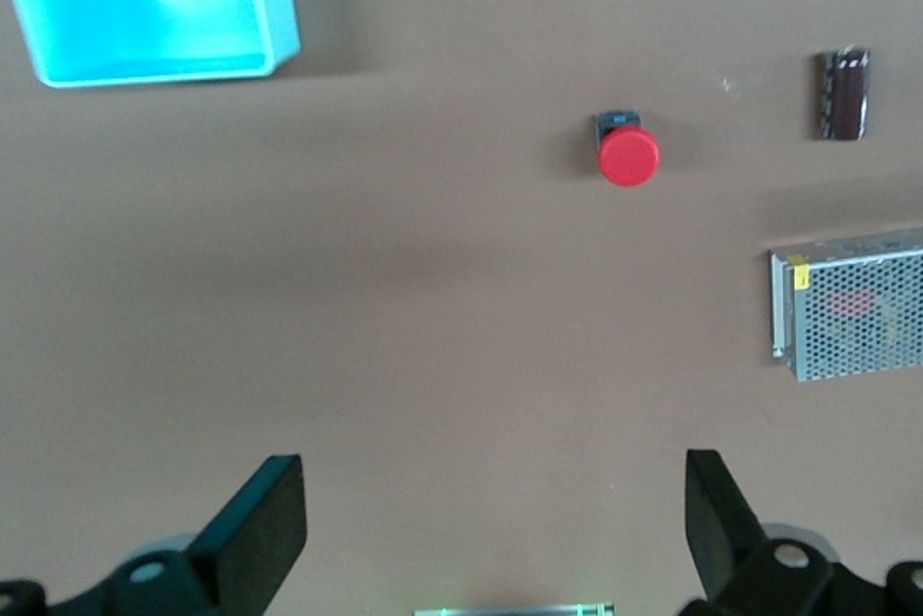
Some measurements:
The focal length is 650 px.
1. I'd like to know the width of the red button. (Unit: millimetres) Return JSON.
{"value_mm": 37}
